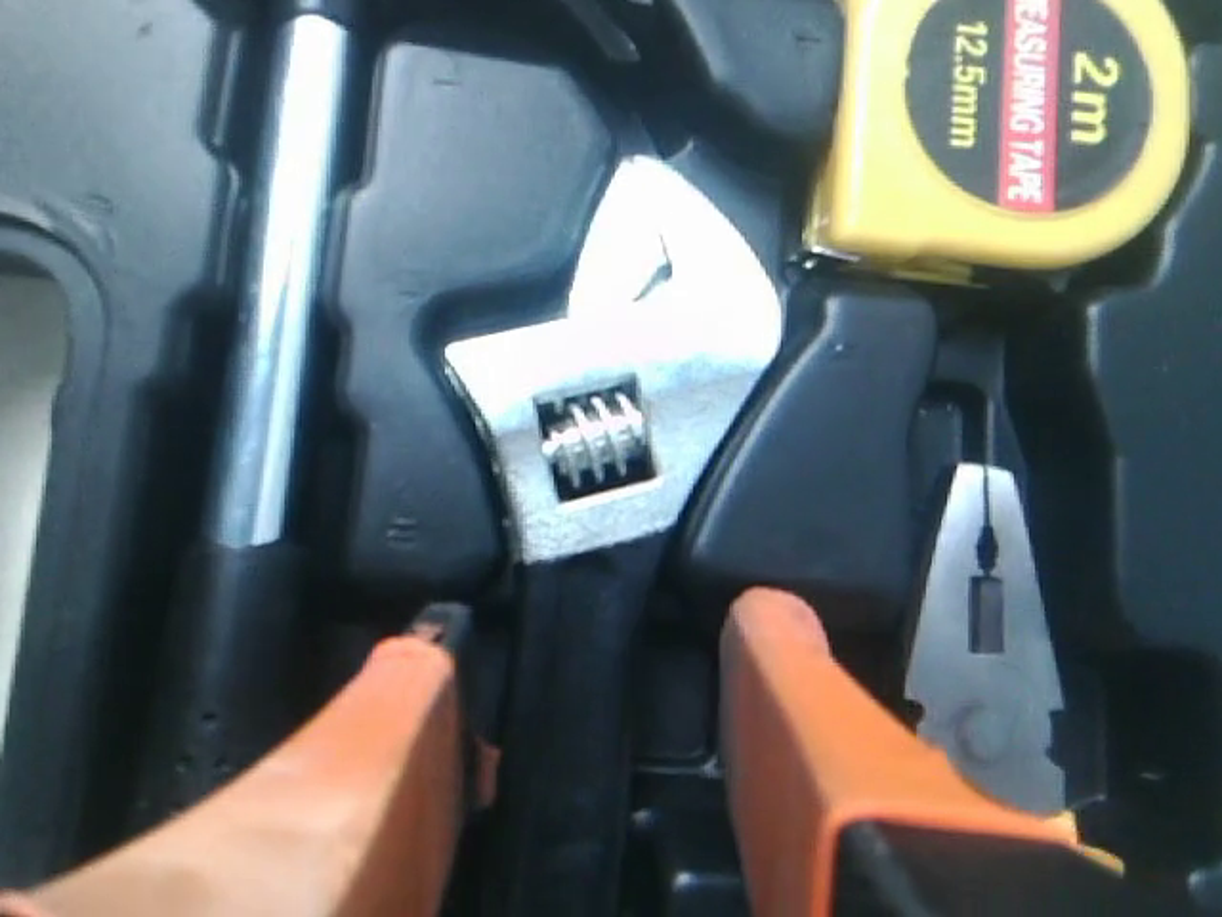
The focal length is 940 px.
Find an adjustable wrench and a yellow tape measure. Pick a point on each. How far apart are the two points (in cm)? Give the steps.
Adjustable wrench: at (621, 409), depth ≈ 14.0 cm
Yellow tape measure: at (1012, 125), depth ≈ 14.9 cm
Gap in the image plane ≈ 7.6 cm
Depth gap = 14.9 - 14.0 = 0.9 cm
Straight-line distance = √(gap in the image plane² + depth gap²) = √(7.6² + 0.9²) = 7.7 cm
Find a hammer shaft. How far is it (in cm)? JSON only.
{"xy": [289, 287], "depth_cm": 13.7}
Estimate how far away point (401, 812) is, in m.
0.082
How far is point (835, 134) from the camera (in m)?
0.150
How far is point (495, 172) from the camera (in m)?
0.145
